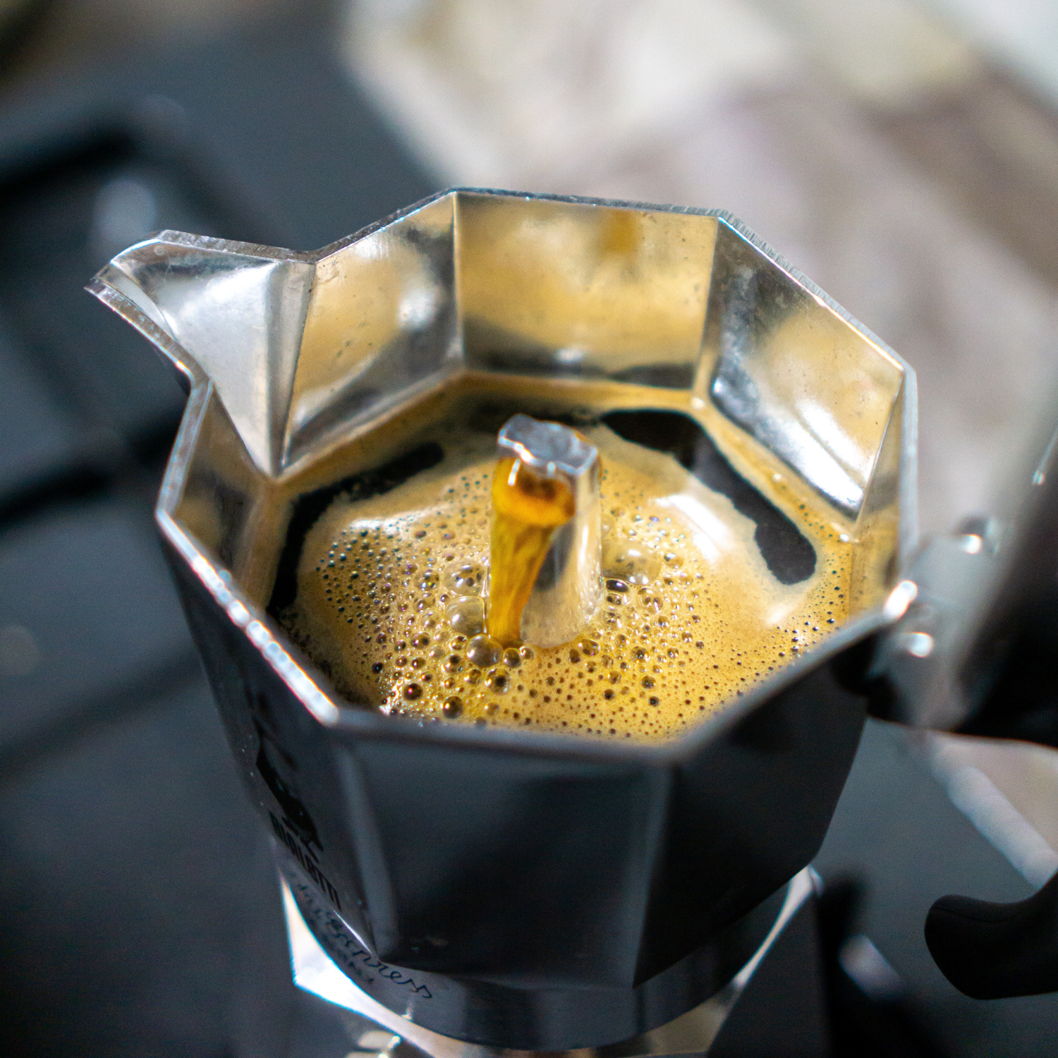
1. does the pouring spout near column 220, row 321 exceed 9.2 centimetres in distance from the camera
Answer in JSON.
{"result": true}
2. How far back from the lens is pixel column 894, row 860 in cm? Answer in JSON.
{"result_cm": 25.9}
3. Find the depth of pixel column 294, row 374. Measure in cm. Answer in JSON.
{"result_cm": 22.3}
4. Am I right that pixel column 495, row 814 is closer to the camera than pixel column 803, row 593, or not? Answer in JSON.
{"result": true}
5. So how far is the pouring spout near column 220, row 321 from pixel column 294, row 374 in cm? Answer in JSON.
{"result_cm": 1.2}
6. How distant is pixel column 803, row 593 from pixel column 495, row 814 in cm? Answer in JSON.
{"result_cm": 5.4}
